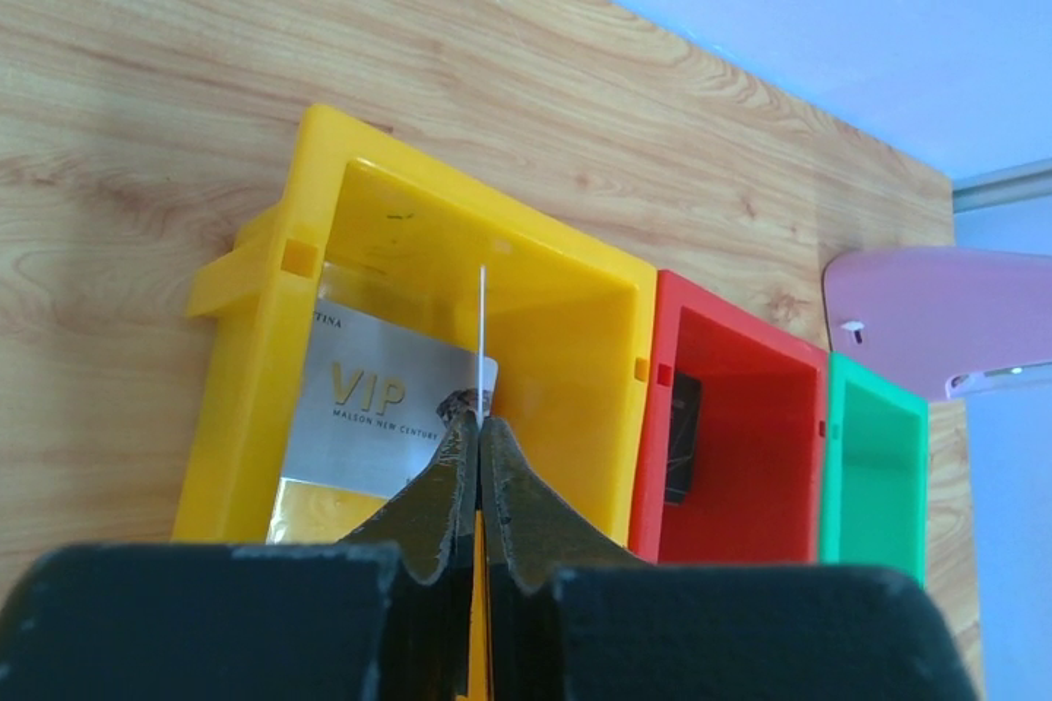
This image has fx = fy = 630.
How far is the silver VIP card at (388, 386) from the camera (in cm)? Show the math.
True size ≈ 5.4 cm
Opposite edges: (367, 493), (401, 327)
Size in pixels = √((401 − 367)² + (493 − 327)²) = 169 px
Distance from the camera = focal length × true size / size in pixels = 630 × 5.4 / 169 = 20.1 cm
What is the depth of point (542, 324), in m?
0.225
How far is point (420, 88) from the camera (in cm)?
24.5
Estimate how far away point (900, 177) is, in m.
0.554
